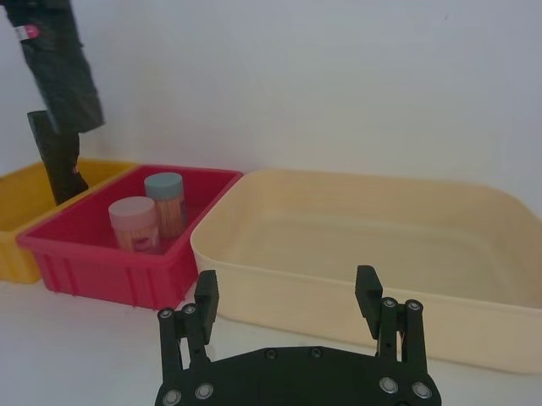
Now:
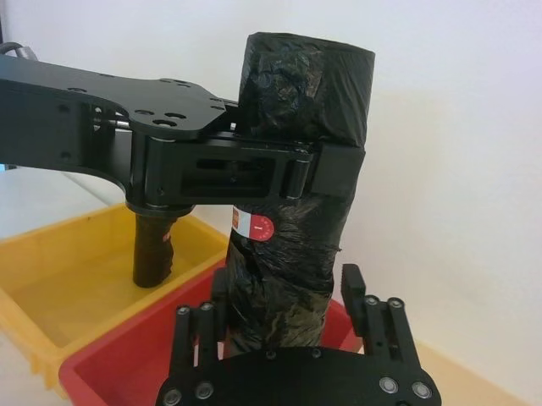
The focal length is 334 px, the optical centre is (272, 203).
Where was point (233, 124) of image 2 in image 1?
out of view
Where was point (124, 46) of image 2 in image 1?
out of view
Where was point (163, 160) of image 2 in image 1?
out of view
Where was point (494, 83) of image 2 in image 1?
out of view
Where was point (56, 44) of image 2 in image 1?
out of view
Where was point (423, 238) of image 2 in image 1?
[256, 91]
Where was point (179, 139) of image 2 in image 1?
out of view
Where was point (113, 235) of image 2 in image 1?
[28, 193]
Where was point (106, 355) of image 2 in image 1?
[51, 231]
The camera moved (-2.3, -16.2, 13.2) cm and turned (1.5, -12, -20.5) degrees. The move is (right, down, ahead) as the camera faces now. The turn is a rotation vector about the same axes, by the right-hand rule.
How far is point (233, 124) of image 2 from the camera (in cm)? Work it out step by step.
Match in image 1: out of view, so can't triangulate
Depth ≈ 14.2 cm
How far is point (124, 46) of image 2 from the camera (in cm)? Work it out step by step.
Match in image 1: out of view, so can't triangulate
Depth ≈ 48.0 cm
